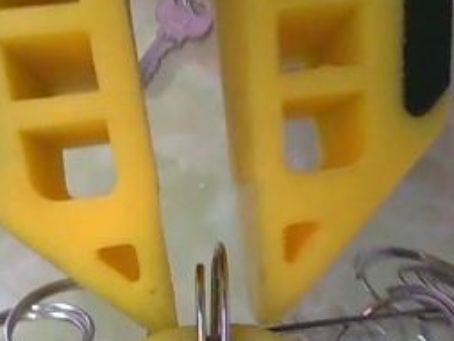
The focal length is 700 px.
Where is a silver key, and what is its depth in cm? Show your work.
Location: (177, 25)
Endpoints: (156, 10), (185, 44)
Size in the image = √((185 − 156)² + (44 − 10)²) = 45 px
True size ≈ 2.0 cm
Distance = focal length × true size ÷ size in the image = 700 × 2.0 ÷ 45 = 31.1 cm
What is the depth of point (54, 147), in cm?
9.4
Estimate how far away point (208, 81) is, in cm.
29.6
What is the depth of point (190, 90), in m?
0.293
